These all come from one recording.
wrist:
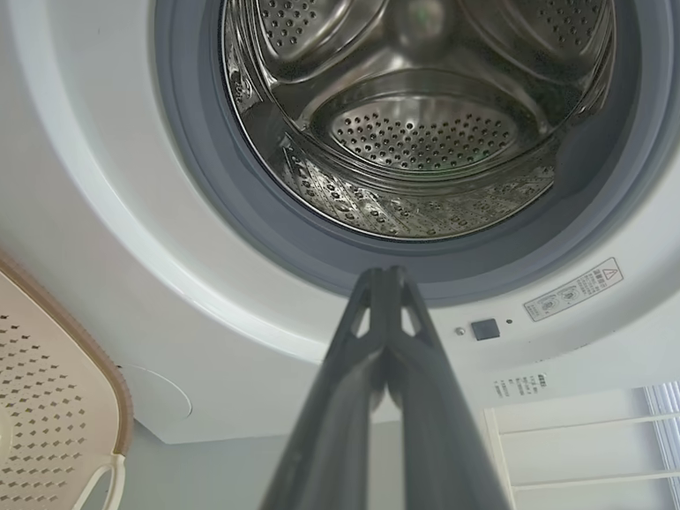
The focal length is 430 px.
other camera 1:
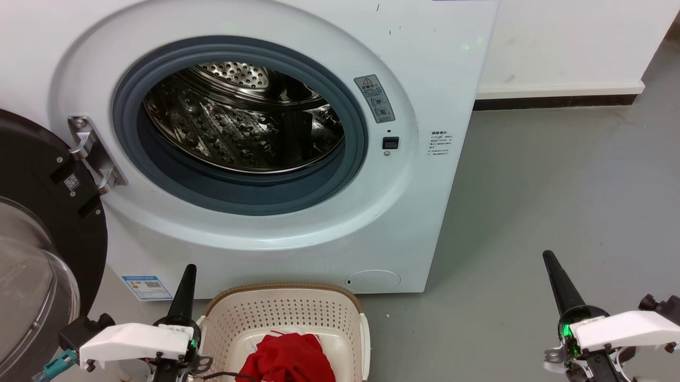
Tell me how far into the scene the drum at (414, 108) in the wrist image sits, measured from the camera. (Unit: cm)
67.4
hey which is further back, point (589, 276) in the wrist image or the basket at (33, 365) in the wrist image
basket at (33, 365) in the wrist image
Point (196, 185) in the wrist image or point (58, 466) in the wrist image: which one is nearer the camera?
point (196, 185) in the wrist image
